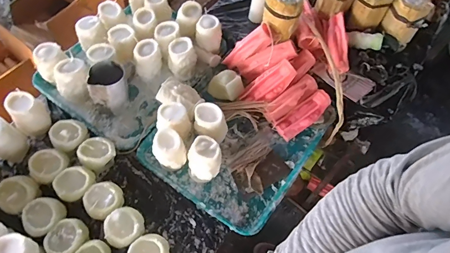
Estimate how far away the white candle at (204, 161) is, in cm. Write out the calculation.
Endpoints: (204, 135), (204, 182)
Real size ≈ 10.5 cm
Size in the image = 182 − 135 = 47 px
Focal length ≈ 330 px
Distance from the camera = focal length × real size ÷ size in the image = 330 × 10.5 ÷ 47 = 73.7 cm
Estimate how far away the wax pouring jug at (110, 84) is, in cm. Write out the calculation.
Endpoints: (112, 61), (113, 112)
Real size ≈ 12.4 cm
Size in the image = √((113 − 112)² + (112 − 61)²) = 51 px
Distance from the camera = focal length × real size ÷ size in the image = 330 × 12.4 ÷ 51 = 80.2 cm
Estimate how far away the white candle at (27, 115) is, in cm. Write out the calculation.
Endpoints: (6, 96), (49, 129)
Real size ≈ 12.4 cm
Size in the image = √((49 − 6)² + (129 − 96)²) = 54 px
Distance from the camera = focal length × real size ÷ size in the image = 330 × 12.4 ÷ 54 = 75.8 cm
